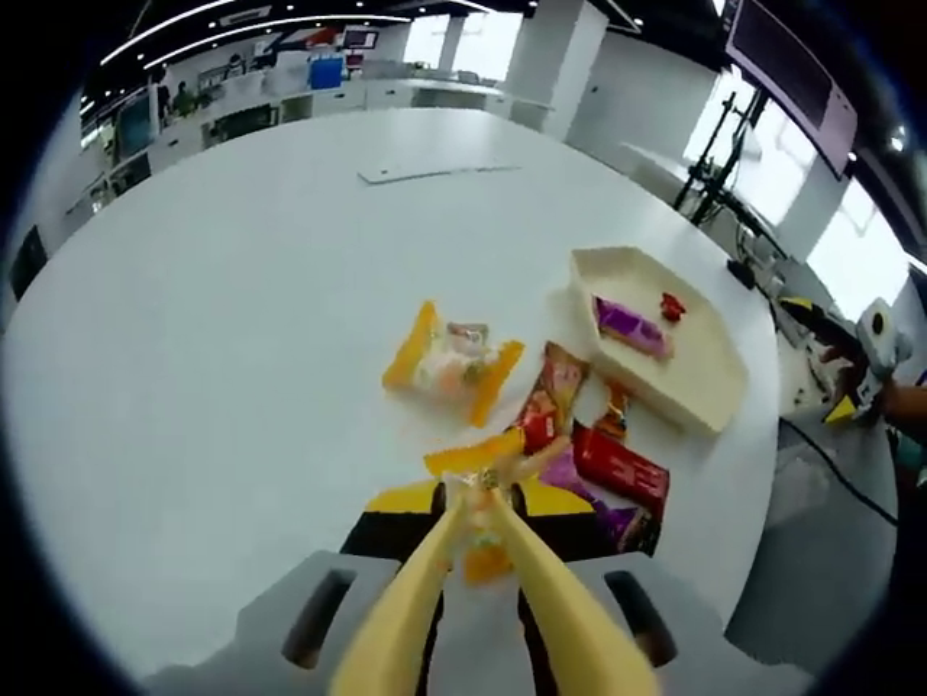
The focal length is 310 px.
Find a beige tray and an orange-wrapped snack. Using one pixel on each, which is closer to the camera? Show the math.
Beige tray: at (697, 387), depth ~ 22.8 cm
Orange-wrapped snack: at (445, 361), depth ~ 15.5 cm
Depths: 15.5 < 22.8
Closer: orange-wrapped snack
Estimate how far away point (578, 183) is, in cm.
51.2
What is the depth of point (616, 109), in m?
3.11
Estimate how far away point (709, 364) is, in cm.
25.1
